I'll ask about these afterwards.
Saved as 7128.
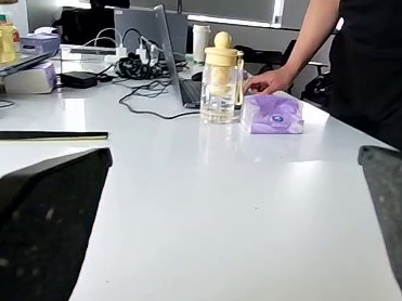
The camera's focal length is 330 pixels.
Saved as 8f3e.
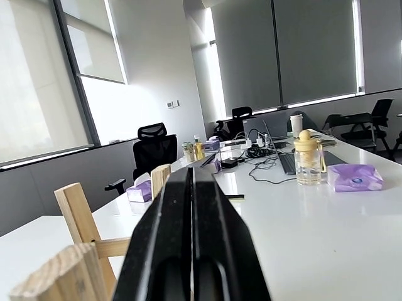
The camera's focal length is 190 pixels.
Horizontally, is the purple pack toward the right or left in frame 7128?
right
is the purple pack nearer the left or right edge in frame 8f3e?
right
